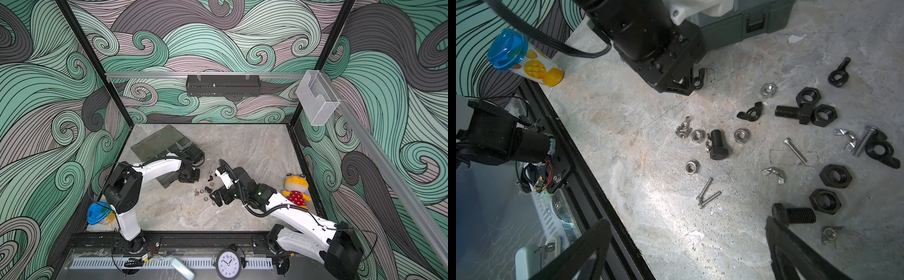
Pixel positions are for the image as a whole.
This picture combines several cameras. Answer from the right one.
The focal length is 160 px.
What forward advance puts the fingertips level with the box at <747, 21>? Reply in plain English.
Depth-wise, along the approach, the box at <747, 21> lies in front of the fingers by 23.3 centimeters.

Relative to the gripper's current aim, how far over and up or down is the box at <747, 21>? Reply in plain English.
In the wrist camera view, aligning the jaws with the box at <747, 21> takes a move of 9.6 centimeters to the right and 13.1 centimeters up.

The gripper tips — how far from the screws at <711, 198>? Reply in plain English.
The straight-line distance between the gripper tips and the screws at <711, 198> is 13.9 centimeters.

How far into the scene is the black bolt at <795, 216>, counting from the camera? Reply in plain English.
The camera is separated from the black bolt at <795, 216> by 18.1 centimeters.

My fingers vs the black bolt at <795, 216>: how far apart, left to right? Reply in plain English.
Compared with the fingertips, the black bolt at <795, 216> sits off to the side by 12.9 centimeters to the right.

